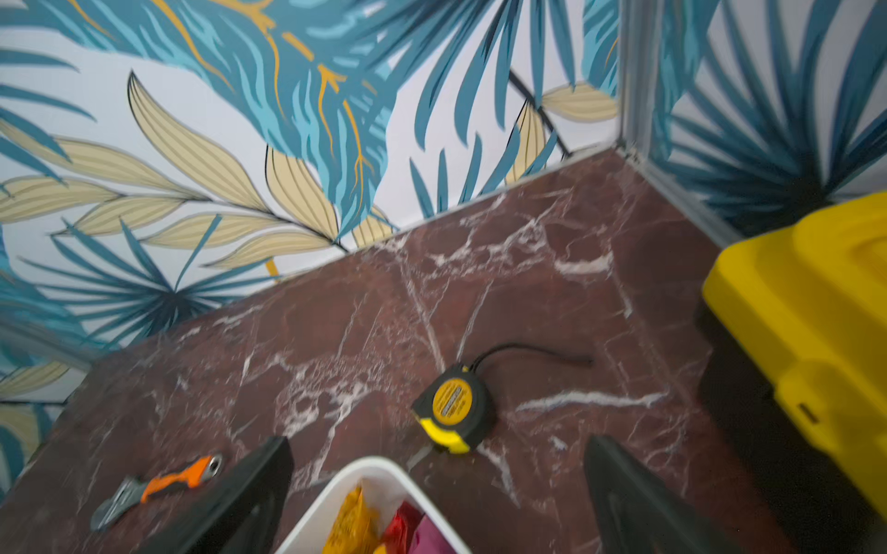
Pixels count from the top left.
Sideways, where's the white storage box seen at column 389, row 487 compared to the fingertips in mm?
Left 40 mm
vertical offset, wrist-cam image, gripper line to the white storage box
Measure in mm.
Down 178 mm
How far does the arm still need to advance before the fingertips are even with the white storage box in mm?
95 mm
